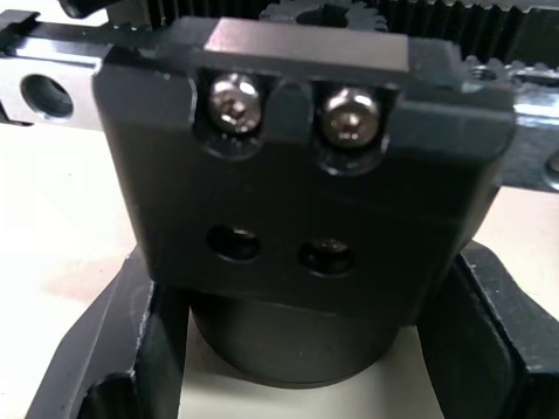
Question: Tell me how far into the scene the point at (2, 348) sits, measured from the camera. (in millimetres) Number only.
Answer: 88

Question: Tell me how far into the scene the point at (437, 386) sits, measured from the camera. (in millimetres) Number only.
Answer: 75

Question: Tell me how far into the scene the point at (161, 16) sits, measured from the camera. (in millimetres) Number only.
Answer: 64

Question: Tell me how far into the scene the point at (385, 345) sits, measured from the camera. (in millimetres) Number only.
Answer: 84

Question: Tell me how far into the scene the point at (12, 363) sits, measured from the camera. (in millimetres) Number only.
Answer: 86

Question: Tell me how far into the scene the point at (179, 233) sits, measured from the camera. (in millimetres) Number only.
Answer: 51

